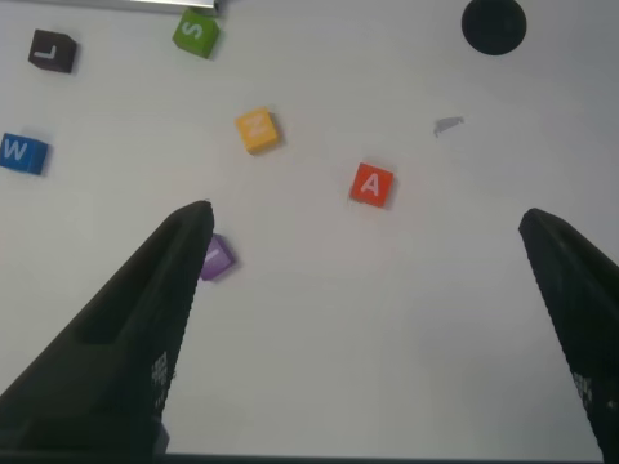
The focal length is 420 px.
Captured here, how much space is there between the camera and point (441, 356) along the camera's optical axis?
0.347 meters

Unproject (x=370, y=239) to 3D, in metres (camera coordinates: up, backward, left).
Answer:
(-0.006, -0.360, -0.054)

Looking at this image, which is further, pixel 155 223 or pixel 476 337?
pixel 155 223

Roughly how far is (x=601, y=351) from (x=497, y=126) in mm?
323

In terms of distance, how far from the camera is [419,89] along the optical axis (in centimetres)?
36.8

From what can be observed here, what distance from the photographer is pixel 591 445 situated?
0.332 m

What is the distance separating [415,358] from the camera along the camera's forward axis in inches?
13.71

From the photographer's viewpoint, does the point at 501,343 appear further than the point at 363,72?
No

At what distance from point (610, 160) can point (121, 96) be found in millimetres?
439

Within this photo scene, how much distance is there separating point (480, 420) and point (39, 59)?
48.8cm

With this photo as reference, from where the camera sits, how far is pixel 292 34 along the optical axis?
1.244ft

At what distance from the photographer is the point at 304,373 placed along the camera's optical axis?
13.88 inches

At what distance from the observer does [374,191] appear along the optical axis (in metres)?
0.348

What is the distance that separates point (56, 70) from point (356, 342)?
35.8 cm

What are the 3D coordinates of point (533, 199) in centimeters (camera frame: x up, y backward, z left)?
(2.9, -35.4, -19.6)

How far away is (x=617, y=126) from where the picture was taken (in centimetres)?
35.5

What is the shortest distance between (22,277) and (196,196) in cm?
16.7

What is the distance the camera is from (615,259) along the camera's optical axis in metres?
0.345

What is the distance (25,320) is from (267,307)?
21.0cm

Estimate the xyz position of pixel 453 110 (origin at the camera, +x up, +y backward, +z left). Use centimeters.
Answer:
(10.8, -36.5, -12.8)

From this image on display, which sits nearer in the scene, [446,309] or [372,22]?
[446,309]
